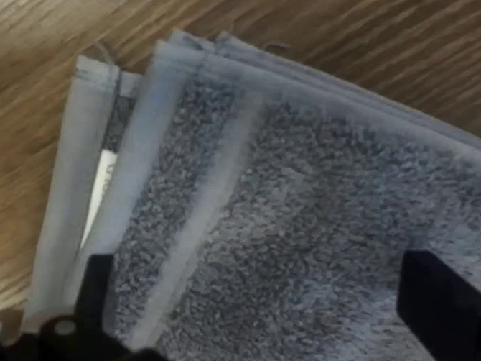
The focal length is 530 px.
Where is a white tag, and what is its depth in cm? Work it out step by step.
Position in the image: (108, 157)
Edges: (86, 238), (110, 151)
Span in the image = √((110 − 86)² + (238 − 151)²) = 90 px
Physical span ≈ 3.3 cm
Depth = focal length × physical span ÷ span in the image = 530 × 3.3 ÷ 90 = 19.4 cm
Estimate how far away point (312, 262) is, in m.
0.175
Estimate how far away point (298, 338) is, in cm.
18.7
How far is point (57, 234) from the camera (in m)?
0.192
